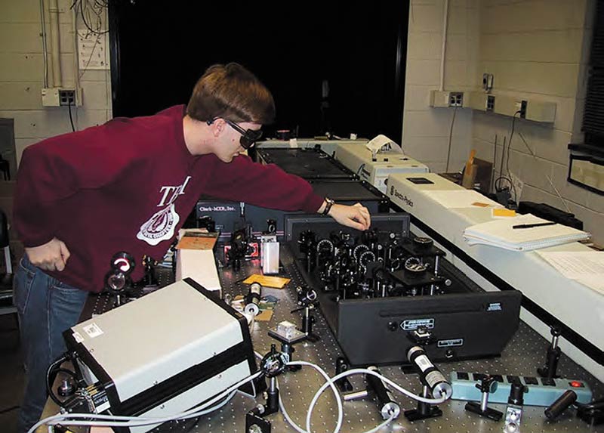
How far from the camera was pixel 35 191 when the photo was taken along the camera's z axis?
1452 mm

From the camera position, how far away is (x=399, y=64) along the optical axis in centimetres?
461

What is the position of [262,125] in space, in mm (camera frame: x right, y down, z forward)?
(-109, -250, 1605)

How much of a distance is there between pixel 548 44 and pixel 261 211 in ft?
8.26

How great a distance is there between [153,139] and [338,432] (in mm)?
880

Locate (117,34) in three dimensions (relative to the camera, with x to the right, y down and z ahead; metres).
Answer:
(-1.31, -1.29, 4.15)

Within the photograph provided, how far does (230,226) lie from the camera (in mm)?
2367

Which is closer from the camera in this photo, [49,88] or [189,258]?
[189,258]

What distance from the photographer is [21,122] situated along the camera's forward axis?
4.21 metres

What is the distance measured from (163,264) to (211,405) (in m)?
0.96

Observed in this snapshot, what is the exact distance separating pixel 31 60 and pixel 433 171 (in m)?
3.19

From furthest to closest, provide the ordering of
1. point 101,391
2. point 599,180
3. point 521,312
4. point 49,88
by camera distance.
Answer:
point 49,88
point 599,180
point 521,312
point 101,391

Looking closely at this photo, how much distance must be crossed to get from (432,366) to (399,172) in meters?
1.64

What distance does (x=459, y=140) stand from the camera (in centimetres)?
486

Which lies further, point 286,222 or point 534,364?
point 286,222

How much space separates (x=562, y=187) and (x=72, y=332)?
3.29m

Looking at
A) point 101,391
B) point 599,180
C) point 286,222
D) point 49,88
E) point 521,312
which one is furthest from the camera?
point 49,88

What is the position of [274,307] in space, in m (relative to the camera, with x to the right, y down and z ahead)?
(-0.08, 0.28, 1.80)

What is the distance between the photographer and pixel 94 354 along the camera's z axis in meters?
1.13

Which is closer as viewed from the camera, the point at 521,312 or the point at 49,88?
the point at 521,312

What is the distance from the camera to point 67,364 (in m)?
1.43

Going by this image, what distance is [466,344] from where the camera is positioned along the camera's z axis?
148 centimetres

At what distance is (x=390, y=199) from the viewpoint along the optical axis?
8.67 feet
